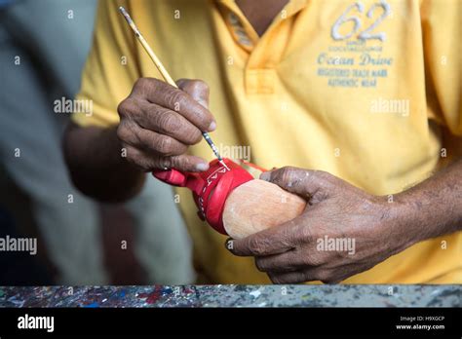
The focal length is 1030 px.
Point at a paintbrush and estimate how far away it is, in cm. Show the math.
Position in the image: (166, 76)
Endpoints: (121, 6), (228, 169)
Size in the image = √((228 − 121)² + (169 − 6)²) = 195 px
Physical size ≈ 17.5 cm
Distance from the camera = focal length × physical size ÷ size in the image = 1030 × 17.5 ÷ 195 = 92.4 cm
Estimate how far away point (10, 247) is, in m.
1.083
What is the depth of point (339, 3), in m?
0.966
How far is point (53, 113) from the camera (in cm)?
106.9
